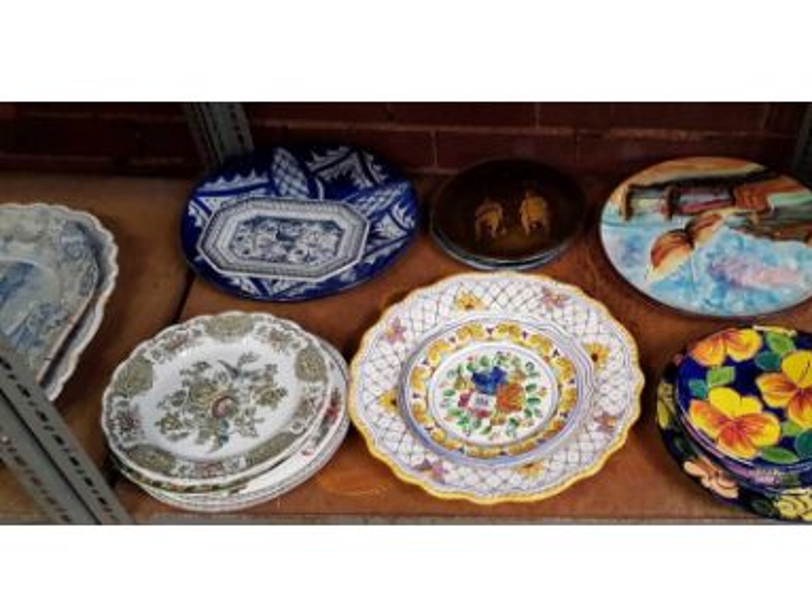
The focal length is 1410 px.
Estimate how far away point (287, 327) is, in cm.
176.4
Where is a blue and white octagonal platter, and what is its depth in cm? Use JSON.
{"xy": [297, 221], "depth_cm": 190.8}
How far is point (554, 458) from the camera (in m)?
1.647
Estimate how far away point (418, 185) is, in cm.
198.2
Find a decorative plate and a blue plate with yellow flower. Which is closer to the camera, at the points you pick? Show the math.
Decorative plate: at (505, 304), depth ≈ 179.6 cm
Blue plate with yellow flower: at (789, 488), depth ≈ 161.4 cm
Compare the depths: 161.4 < 179.6
Answer: blue plate with yellow flower
